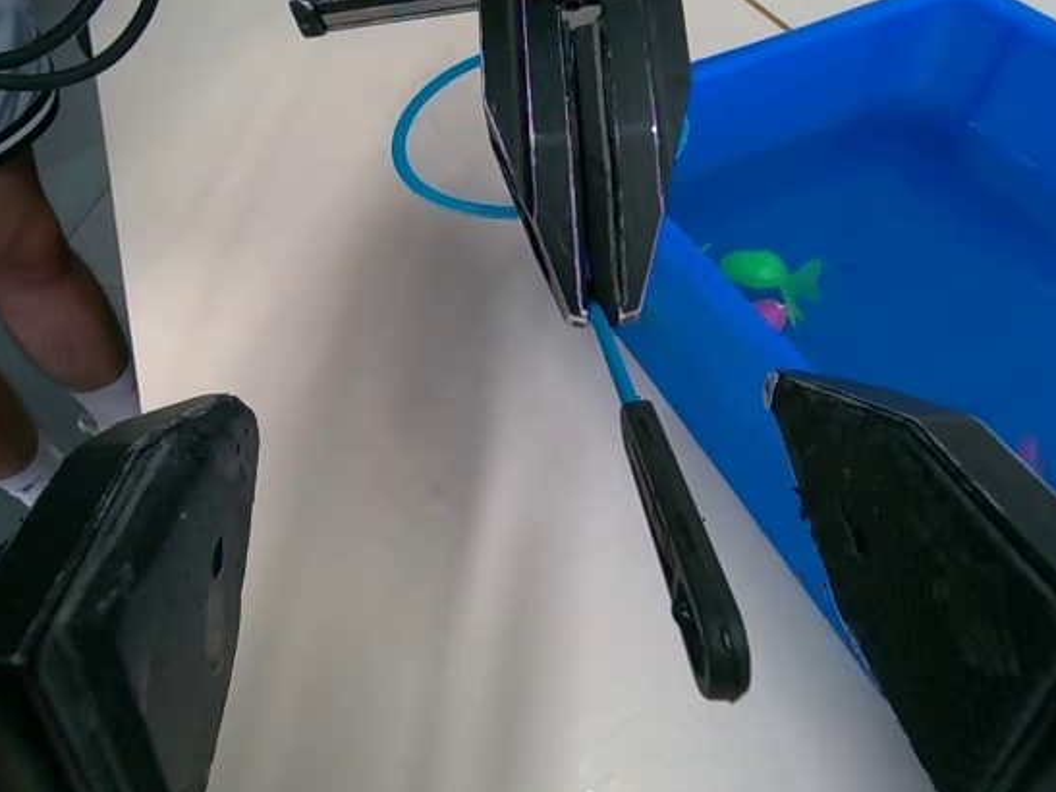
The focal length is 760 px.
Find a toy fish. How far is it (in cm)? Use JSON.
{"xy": [757, 269], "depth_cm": 29.9}
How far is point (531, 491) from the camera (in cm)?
27.7
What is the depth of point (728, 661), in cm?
9.0
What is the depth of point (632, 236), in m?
0.12
